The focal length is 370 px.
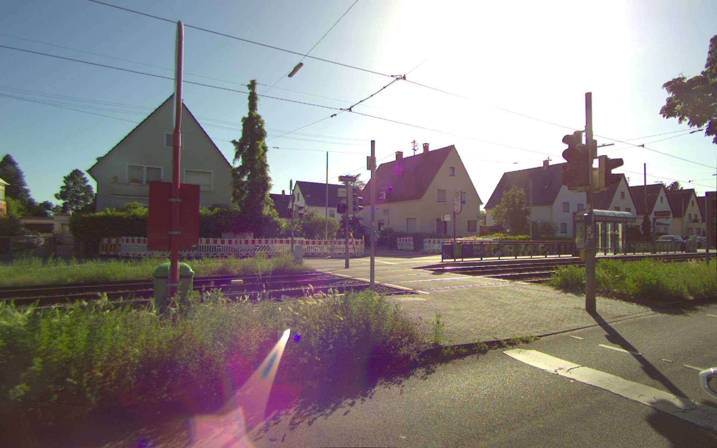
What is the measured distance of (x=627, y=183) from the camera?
70159mm

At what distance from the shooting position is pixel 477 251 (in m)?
19.9

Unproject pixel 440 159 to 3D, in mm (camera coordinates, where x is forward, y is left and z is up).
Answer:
(39825, -8638, 7027)

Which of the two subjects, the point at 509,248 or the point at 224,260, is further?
the point at 509,248

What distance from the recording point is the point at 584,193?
708cm

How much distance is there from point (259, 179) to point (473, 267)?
14.5 metres

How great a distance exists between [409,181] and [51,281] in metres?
35.4

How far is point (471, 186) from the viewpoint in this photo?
42.9 meters

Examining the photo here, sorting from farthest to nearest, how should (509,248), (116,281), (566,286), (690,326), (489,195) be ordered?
(489,195) > (509,248) > (116,281) > (566,286) > (690,326)

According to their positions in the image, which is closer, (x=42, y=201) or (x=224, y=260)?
(x=224, y=260)

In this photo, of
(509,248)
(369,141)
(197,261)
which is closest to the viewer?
(369,141)

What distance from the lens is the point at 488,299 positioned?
7437 mm

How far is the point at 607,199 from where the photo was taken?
188ft

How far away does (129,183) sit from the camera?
79.7 feet

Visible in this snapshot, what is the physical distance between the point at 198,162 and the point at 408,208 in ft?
70.0

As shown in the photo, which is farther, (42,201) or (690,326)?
(42,201)

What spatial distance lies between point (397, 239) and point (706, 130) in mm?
21623

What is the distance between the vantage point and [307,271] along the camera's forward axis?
42.6 feet

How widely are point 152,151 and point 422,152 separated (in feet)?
93.6

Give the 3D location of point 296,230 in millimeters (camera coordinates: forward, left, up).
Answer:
(25161, 4448, -261)

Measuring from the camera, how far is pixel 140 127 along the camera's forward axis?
2574cm

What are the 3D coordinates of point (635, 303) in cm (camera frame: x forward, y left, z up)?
(756, -563, -151)

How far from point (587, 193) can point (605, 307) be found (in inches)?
84.2
